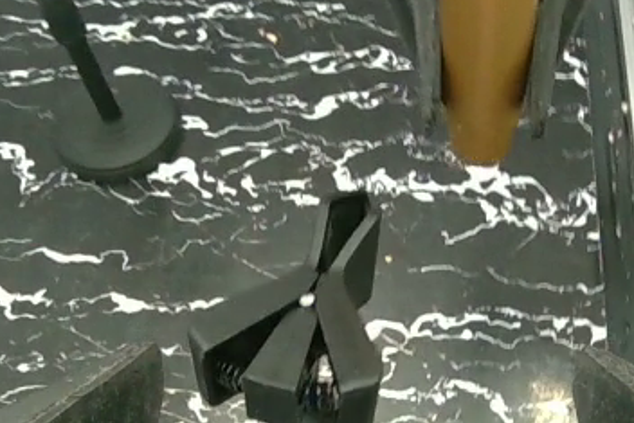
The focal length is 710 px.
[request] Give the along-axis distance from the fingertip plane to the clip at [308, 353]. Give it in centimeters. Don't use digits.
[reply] two centimetres
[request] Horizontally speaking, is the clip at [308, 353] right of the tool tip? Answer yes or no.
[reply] no
